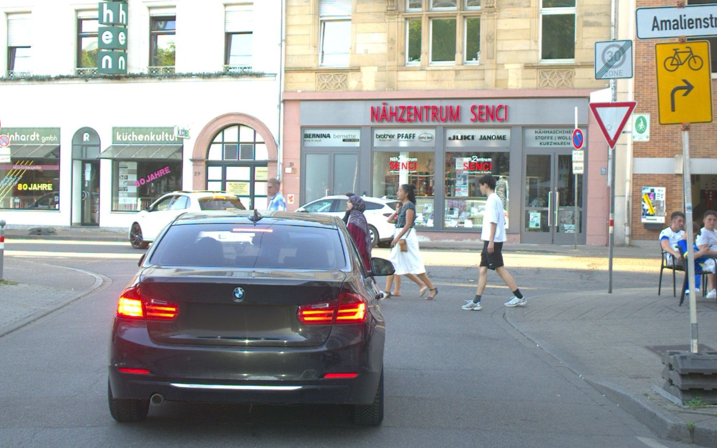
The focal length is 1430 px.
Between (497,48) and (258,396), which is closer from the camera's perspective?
(258,396)

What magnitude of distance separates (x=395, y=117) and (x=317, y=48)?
3520mm

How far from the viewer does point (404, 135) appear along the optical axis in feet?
146

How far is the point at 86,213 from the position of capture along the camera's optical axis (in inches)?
1925

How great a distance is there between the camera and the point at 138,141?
158 feet

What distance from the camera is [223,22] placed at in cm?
4679

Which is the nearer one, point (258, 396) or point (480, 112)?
point (258, 396)

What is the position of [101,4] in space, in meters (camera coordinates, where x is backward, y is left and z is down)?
(-48.52, 8.75, -7.42)

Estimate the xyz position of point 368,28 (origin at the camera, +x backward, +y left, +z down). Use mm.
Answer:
(-44917, -315, -6134)

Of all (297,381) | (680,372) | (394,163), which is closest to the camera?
(297,381)

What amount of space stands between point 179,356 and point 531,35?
1404 inches

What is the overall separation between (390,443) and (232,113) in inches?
1509

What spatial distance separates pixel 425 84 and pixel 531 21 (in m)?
3.83

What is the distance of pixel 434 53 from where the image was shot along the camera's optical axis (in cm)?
4407

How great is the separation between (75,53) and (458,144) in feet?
46.2

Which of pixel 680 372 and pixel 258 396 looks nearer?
pixel 258 396

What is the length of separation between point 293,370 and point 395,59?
36653 millimetres

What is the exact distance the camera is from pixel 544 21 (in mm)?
42855

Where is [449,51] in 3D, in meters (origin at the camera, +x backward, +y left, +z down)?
(-49.94, -3.18, -6.02)

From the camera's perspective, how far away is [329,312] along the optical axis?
28.1ft

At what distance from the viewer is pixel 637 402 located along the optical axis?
1100cm

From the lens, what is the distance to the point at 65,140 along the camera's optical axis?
161 feet

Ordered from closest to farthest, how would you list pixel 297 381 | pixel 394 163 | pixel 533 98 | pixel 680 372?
1. pixel 297 381
2. pixel 680 372
3. pixel 533 98
4. pixel 394 163
